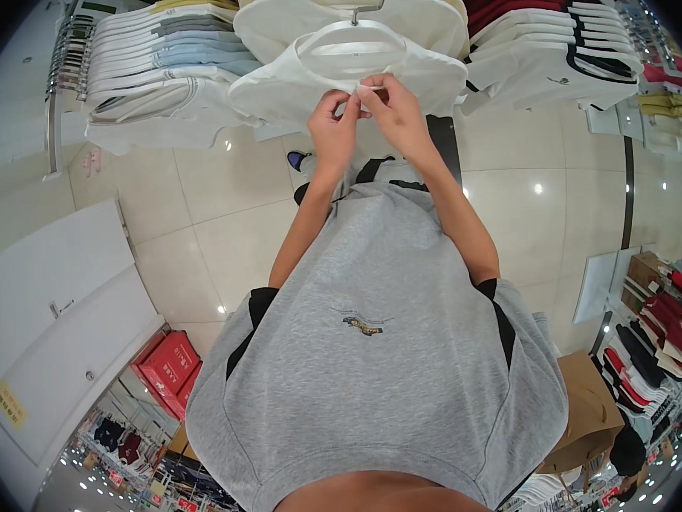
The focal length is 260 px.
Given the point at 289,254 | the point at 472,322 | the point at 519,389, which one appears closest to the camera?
the point at 519,389

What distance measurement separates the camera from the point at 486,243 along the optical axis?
360 mm

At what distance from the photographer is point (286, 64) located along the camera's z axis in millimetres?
251

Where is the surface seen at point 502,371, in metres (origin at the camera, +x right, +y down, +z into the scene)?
(0.148, 0.104, 0.188)

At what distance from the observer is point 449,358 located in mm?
193

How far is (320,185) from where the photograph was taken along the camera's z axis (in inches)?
14.73

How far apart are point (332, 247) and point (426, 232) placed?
0.175 m

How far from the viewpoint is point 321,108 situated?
318 mm

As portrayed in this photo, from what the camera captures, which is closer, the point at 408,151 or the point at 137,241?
the point at 408,151

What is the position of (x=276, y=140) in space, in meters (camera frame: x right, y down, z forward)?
(-0.421, -0.757, 1.552)

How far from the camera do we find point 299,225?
0.405m

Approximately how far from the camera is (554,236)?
51.84 inches

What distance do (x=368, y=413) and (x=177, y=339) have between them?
2.166 m

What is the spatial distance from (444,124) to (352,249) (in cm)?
131.9

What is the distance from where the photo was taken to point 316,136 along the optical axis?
33.5cm

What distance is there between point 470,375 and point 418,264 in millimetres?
157

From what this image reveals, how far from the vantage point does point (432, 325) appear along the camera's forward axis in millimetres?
227

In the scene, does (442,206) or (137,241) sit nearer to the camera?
(442,206)

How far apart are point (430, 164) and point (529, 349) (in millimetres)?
256

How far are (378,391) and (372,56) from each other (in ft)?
1.306

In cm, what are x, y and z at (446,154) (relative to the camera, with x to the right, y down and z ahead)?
(57.1, -55.5, 126.8)

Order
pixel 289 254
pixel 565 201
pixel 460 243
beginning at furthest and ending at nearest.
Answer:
pixel 565 201 > pixel 289 254 > pixel 460 243

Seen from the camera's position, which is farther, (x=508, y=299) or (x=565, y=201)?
(x=565, y=201)
